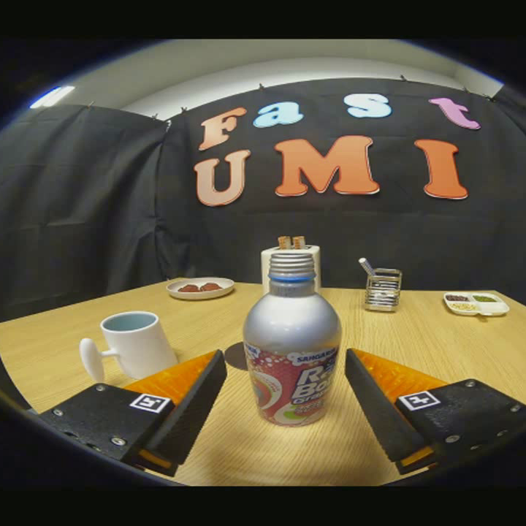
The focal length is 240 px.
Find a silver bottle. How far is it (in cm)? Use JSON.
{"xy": [292, 344], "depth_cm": 13.9}
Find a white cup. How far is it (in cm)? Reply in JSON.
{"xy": [136, 344], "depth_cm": 21.5}
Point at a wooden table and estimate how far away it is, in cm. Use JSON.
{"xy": [462, 350], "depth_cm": 27.7}
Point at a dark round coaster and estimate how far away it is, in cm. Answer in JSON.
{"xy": [236, 356], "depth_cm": 32.8}
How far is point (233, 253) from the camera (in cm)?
94.4
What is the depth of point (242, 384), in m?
0.255
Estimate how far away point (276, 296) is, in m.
0.155
